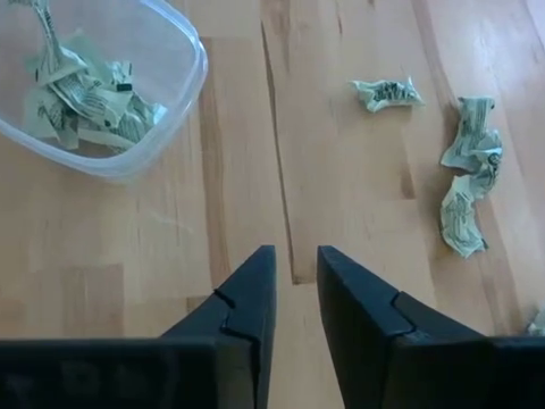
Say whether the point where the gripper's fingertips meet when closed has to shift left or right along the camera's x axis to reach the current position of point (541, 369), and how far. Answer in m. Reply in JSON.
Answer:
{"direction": "right", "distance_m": 0.017}

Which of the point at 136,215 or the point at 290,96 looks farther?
the point at 290,96

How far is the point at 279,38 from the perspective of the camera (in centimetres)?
23.7

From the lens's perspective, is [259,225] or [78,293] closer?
[78,293]

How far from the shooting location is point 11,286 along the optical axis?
171 mm

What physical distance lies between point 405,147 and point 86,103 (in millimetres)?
185

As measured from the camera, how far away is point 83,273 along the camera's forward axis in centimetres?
18.0

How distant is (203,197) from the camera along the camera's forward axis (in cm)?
20.2

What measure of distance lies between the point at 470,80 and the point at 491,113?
28mm

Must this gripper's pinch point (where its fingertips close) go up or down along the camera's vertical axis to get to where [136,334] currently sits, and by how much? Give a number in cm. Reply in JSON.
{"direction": "down", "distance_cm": 4.5}

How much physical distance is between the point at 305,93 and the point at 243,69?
4.1cm

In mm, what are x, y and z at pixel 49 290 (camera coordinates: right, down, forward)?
(-106, 41, 174)

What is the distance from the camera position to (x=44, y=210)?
0.598 ft

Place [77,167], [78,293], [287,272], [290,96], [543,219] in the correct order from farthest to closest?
[543,219], [290,96], [287,272], [78,293], [77,167]

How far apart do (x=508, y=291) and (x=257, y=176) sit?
17.2 cm

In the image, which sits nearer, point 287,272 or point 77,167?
point 77,167

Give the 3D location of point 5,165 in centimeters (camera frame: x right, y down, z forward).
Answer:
(-13.4, -2.0, 18.3)

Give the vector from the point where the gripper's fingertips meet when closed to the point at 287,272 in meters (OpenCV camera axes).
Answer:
(-0.001, 0.019, 0.093)

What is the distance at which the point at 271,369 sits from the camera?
0.189 meters

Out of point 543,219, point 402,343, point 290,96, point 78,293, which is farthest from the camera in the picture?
point 543,219

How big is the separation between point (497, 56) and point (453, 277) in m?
0.175

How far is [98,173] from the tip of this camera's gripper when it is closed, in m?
0.098

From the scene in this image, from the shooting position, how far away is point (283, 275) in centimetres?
20.2

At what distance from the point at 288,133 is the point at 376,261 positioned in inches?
3.59

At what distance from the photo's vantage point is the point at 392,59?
0.254 m

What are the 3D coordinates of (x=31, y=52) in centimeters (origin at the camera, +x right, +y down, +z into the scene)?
(-12.3, -7.8, 18.6)

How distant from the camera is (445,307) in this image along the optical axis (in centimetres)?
21.9
